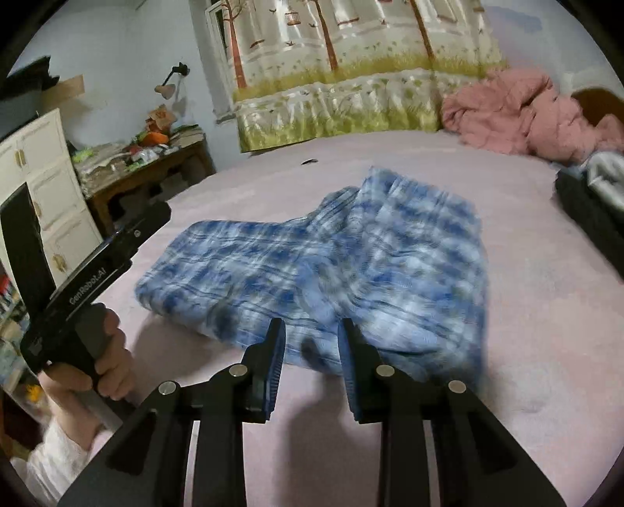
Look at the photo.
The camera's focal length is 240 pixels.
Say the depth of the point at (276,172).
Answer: about 73.2 cm
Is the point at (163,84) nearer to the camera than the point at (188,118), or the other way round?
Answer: the point at (163,84)
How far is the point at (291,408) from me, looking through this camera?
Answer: about 13.7 cm
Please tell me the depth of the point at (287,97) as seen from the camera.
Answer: about 105.5 cm
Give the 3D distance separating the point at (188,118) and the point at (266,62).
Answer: about 81.8 cm
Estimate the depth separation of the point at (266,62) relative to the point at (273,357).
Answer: about 84.2 cm
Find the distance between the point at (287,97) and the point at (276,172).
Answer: about 67.6 cm
